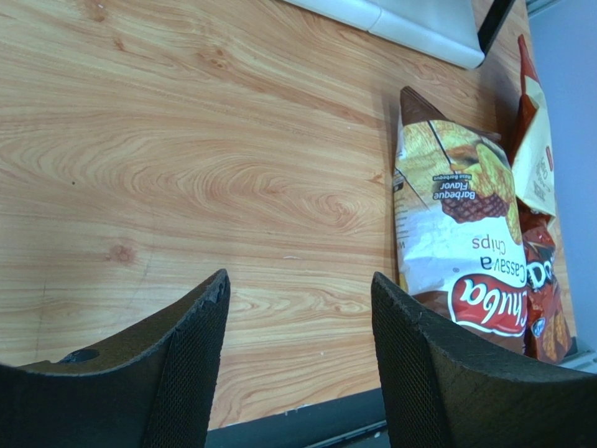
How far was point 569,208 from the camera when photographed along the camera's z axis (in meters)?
0.76

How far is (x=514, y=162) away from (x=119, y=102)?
0.45 m

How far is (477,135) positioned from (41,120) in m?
0.38

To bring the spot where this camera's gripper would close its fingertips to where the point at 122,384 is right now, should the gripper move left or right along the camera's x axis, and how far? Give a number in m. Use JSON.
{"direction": "left", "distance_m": 0.027}

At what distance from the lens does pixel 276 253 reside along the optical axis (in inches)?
12.75

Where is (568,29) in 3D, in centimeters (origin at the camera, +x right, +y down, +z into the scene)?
(52.1, -37.5, 77.1)

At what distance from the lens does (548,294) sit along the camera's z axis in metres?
0.48

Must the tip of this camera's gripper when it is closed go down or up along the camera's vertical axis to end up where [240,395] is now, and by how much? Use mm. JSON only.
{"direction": "down", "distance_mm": 101}

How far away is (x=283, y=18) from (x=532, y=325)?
42.0 cm

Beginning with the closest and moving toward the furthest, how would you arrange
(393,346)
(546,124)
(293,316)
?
(393,346) < (293,316) < (546,124)

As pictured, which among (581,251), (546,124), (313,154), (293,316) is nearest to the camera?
(293,316)

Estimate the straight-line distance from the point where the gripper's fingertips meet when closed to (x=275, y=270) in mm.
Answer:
174

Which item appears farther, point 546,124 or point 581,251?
point 581,251

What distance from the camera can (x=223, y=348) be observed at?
0.28m

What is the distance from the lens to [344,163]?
1.285 ft

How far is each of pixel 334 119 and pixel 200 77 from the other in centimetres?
13.9

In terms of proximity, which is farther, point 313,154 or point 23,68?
point 313,154

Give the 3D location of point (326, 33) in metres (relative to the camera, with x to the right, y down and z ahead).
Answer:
(0.029, -0.191, 0.407)

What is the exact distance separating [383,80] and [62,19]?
318 millimetres

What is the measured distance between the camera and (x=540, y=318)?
18.10 inches

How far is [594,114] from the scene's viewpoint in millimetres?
734

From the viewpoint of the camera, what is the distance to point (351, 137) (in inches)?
15.92

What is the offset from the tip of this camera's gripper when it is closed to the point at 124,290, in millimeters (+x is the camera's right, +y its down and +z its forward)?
(-108, 21, 99)

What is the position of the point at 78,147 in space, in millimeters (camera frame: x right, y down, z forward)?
(-134, -46, 246)

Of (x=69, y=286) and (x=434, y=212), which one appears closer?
(x=69, y=286)

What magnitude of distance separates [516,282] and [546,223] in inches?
8.06

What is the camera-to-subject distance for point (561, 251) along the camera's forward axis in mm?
714
